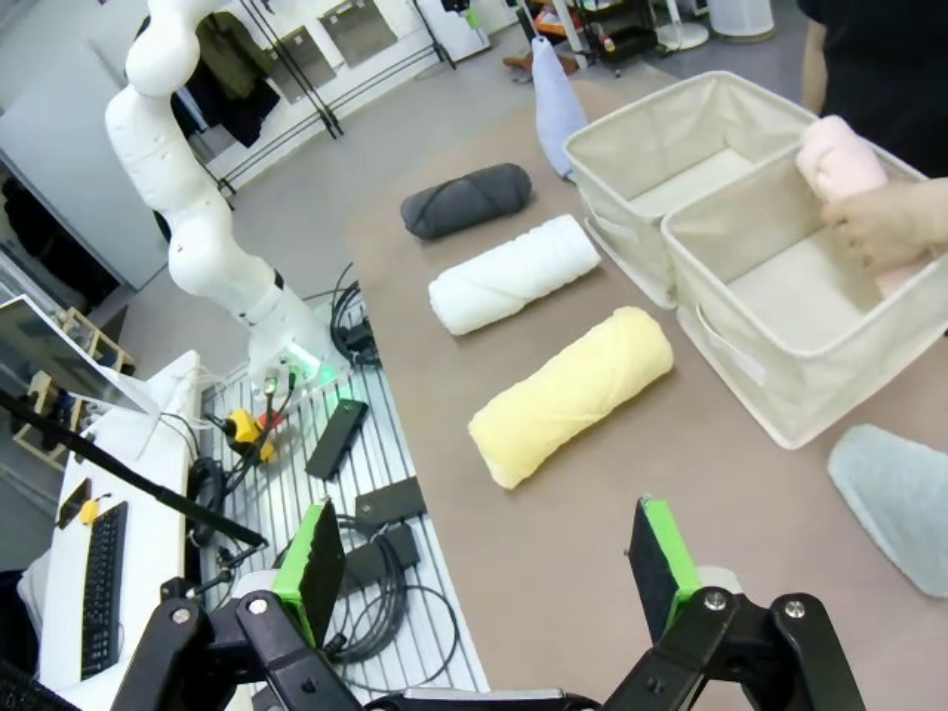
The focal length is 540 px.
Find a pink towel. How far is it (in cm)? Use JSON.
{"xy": [840, 166], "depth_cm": 42.6}
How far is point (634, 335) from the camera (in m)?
0.517
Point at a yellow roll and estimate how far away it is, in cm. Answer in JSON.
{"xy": [603, 369], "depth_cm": 51.5}
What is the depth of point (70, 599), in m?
0.867
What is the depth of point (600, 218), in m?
0.634
